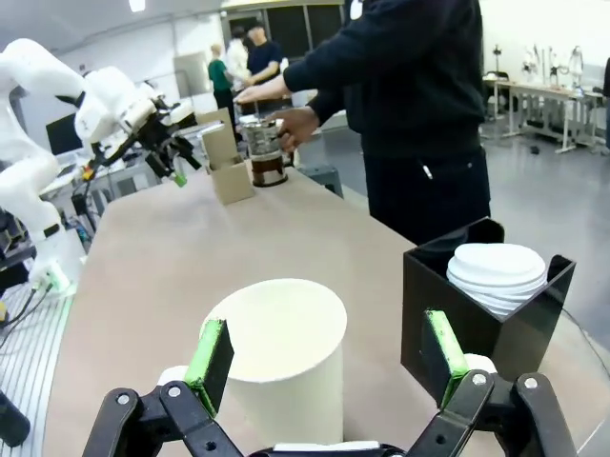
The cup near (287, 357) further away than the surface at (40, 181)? No.
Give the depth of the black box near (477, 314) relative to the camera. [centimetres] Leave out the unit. 21.1
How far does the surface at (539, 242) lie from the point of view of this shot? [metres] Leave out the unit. 2.023
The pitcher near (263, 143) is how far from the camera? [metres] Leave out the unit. 0.863
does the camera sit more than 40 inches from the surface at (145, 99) No.
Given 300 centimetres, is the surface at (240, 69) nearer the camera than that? No.
